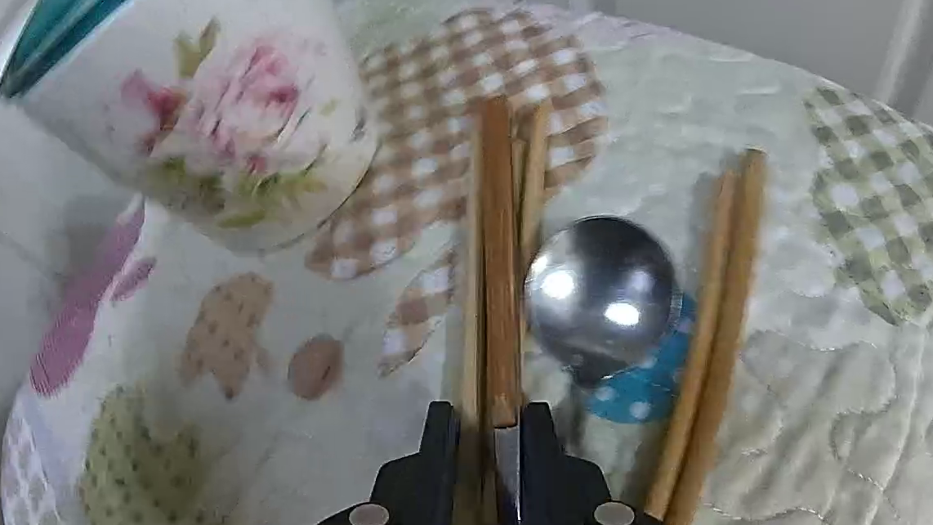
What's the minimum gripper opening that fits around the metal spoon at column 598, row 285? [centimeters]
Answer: 4.1 centimetres
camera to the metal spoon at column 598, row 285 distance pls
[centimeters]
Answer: 12.1 centimetres
